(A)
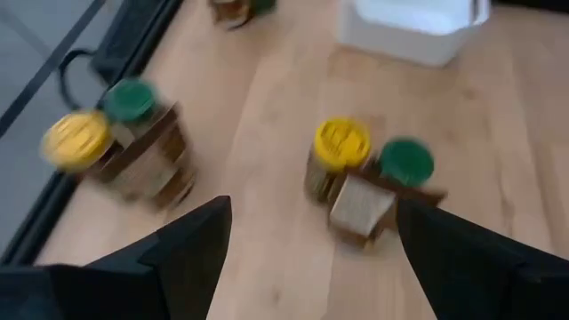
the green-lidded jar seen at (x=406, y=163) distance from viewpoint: 23.4 centimeters
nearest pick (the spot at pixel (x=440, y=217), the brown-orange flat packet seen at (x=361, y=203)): The spot at pixel (x=440, y=217)
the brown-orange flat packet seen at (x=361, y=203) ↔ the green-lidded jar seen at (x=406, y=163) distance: 5.1 centimeters
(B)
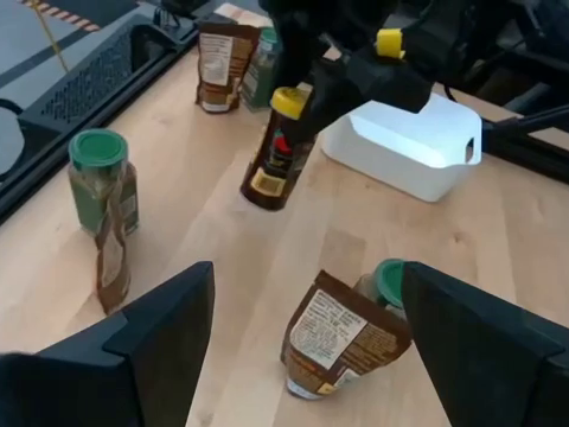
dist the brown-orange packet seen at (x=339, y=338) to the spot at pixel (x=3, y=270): 29.3 centimeters
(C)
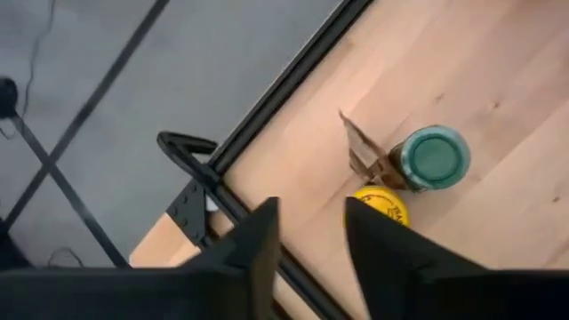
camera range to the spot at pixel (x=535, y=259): 26.6 centimeters
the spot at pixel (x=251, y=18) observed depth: 127.0 centimeters
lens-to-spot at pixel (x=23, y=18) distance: 173.0 centimeters
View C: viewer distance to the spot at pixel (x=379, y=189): 20.7 centimeters
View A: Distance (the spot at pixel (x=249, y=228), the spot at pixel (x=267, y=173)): 6.8 centimeters
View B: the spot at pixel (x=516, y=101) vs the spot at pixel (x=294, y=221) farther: The spot at pixel (x=516, y=101)
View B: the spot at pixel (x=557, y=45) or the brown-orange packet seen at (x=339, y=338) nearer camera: The brown-orange packet seen at (x=339, y=338)
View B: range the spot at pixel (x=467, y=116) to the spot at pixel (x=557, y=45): 44.9 centimeters
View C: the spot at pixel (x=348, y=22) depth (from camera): 30.9 centimeters
